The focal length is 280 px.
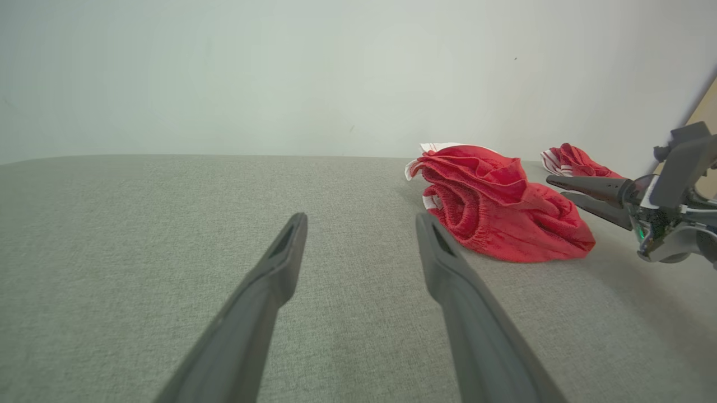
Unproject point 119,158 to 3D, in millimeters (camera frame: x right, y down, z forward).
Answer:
(-306, -45, 342)

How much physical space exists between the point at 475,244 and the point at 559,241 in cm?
8.1

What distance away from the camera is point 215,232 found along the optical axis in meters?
0.23

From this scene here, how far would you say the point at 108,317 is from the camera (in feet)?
0.52

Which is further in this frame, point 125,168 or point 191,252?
point 125,168

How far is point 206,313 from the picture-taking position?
17.0 cm

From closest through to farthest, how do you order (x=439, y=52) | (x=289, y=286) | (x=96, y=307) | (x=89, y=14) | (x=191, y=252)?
(x=289, y=286) → (x=96, y=307) → (x=191, y=252) → (x=89, y=14) → (x=439, y=52)

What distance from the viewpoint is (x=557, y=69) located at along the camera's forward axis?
63.7cm

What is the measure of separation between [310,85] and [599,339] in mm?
525

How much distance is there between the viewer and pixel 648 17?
0.62 m

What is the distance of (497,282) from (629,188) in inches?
6.51

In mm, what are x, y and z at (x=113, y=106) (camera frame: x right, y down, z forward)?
(-414, -148, 447)

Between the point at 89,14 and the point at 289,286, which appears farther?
the point at 89,14

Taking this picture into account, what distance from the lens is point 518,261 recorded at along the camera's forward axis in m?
0.25

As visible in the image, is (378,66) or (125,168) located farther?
(378,66)

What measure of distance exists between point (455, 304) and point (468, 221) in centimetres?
19.2

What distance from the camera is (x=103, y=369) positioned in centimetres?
13.5

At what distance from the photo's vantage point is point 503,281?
23.1 centimetres

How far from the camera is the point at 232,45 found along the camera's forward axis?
17.83 inches

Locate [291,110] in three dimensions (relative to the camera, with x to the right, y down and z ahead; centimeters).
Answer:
(-12.8, -16.1, 53.1)

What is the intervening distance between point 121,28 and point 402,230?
0.52m

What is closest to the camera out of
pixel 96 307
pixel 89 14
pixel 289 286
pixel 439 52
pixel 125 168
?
pixel 289 286

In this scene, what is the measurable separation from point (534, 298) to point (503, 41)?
1.853 ft
